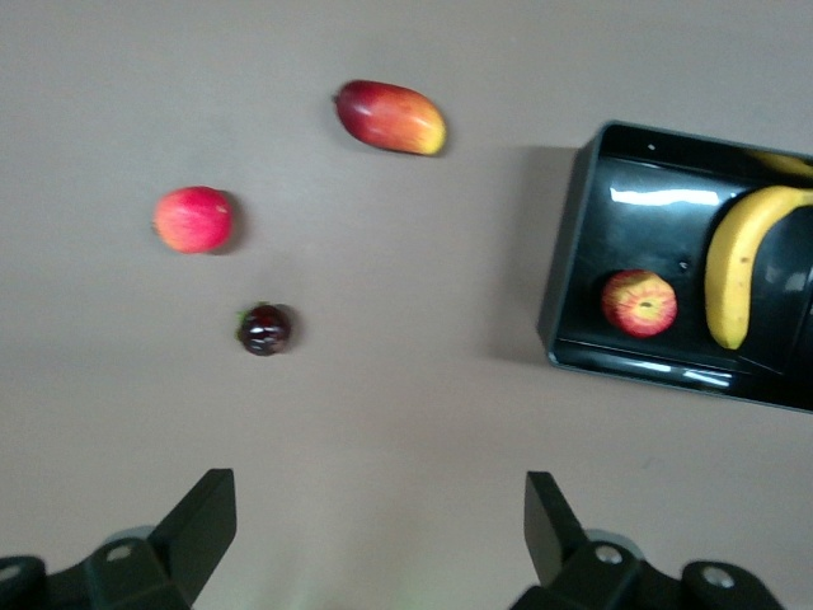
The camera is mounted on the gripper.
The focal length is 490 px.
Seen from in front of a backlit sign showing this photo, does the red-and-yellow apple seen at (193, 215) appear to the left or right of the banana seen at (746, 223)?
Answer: Left
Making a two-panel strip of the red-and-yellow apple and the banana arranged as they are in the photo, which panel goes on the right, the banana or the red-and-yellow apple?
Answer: The banana
